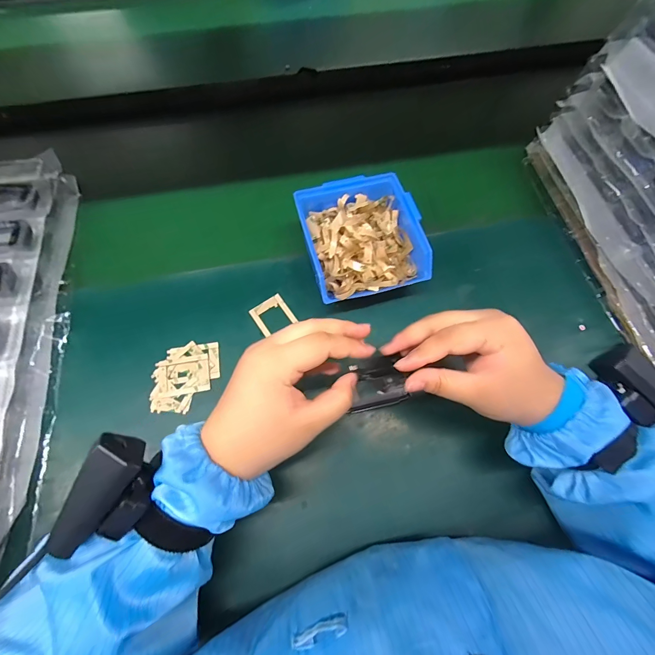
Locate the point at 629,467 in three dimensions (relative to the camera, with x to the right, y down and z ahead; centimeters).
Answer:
(22.0, 10.2, 24.0)

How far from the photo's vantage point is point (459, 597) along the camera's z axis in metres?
0.21

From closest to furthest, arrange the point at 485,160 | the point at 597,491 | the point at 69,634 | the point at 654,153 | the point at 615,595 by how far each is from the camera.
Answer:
the point at 69,634 < the point at 615,595 < the point at 597,491 < the point at 654,153 < the point at 485,160

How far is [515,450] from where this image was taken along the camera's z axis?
278 millimetres

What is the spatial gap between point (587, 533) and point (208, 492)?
1.027ft

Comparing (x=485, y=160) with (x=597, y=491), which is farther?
(x=485, y=160)

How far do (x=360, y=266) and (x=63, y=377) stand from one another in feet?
1.10

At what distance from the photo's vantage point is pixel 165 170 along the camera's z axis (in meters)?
0.74

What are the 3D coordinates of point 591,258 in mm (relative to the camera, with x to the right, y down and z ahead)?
(321, -84, 401)

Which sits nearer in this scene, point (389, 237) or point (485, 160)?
point (389, 237)

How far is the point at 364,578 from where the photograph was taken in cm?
23.4

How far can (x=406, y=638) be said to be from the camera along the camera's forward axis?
0.613 ft

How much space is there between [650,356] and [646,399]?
0.14 meters

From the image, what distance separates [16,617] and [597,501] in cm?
40.1

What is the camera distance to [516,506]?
317 mm

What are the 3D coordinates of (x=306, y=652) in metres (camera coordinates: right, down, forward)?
(-0.012, 0.188, 0.190)

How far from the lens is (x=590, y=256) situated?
401 mm

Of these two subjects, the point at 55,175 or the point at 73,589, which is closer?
the point at 73,589

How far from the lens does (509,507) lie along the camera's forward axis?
319 mm

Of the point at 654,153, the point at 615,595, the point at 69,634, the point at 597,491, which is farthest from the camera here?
the point at 654,153

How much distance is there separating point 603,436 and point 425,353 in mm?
136

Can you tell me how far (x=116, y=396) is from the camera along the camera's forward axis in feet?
1.14

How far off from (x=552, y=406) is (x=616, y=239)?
0.25 m
